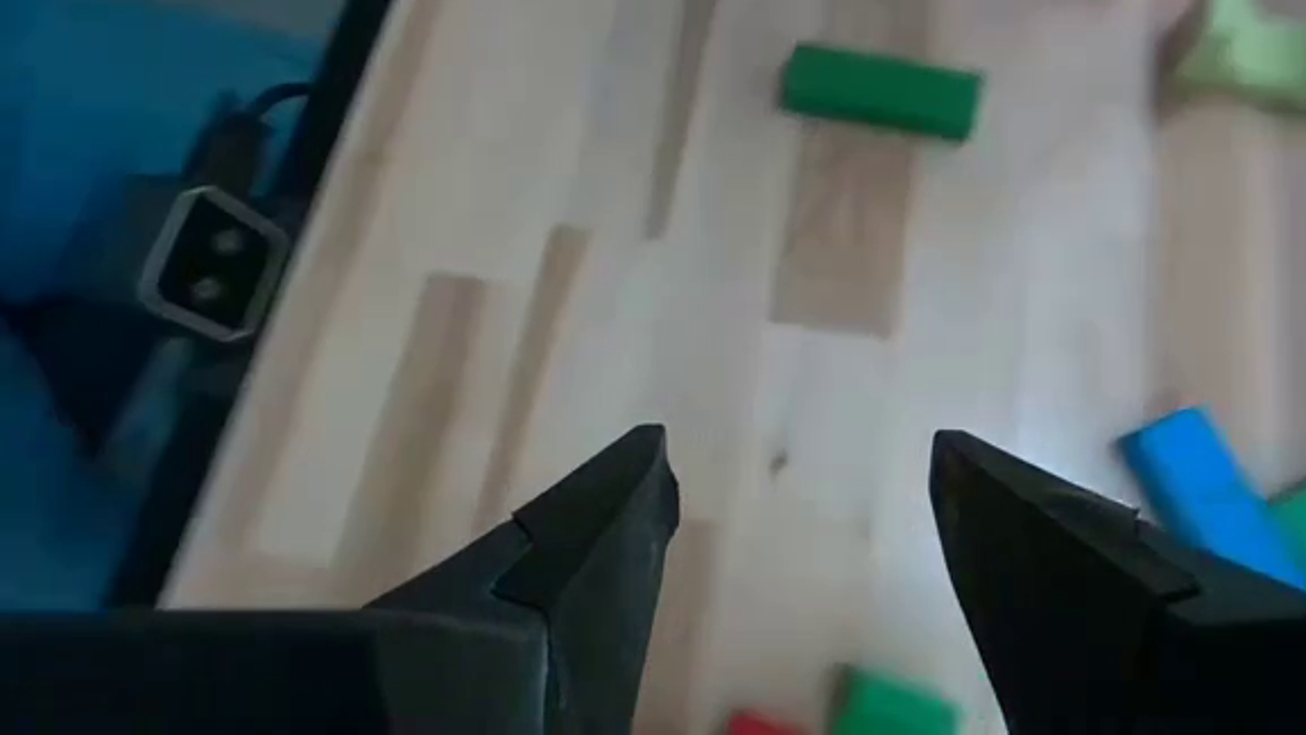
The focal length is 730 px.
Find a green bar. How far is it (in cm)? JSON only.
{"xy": [847, 87], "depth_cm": 27.9}
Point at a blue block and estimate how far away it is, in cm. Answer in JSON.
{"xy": [1209, 507], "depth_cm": 22.4}
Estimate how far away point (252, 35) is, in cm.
60.2
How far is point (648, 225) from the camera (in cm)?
28.0
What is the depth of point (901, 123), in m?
0.28
